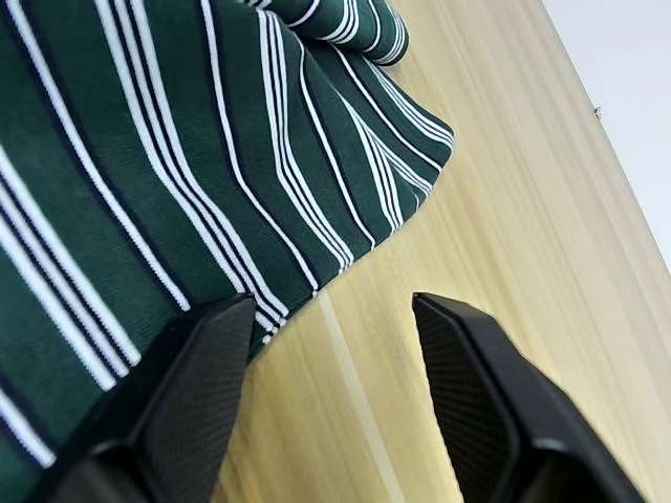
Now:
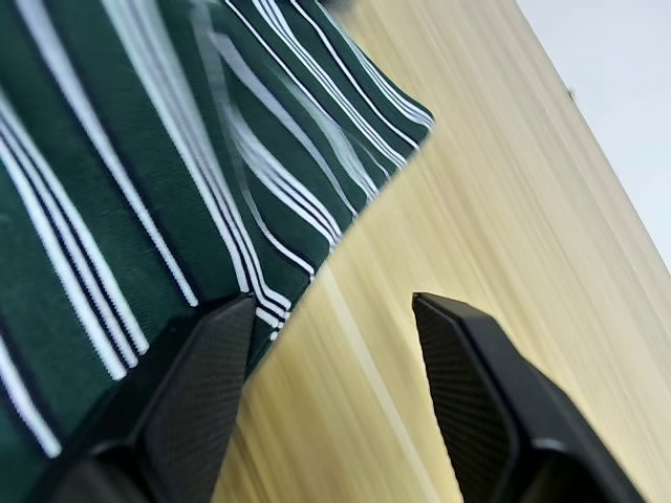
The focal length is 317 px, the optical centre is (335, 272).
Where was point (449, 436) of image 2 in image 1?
on the gripper
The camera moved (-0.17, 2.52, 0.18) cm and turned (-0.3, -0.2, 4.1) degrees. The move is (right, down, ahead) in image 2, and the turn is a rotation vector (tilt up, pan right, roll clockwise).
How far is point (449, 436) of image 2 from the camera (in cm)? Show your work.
Match in image 1: it moves with the camera, so can't triangulate
Estimated depth: about 7.8 cm
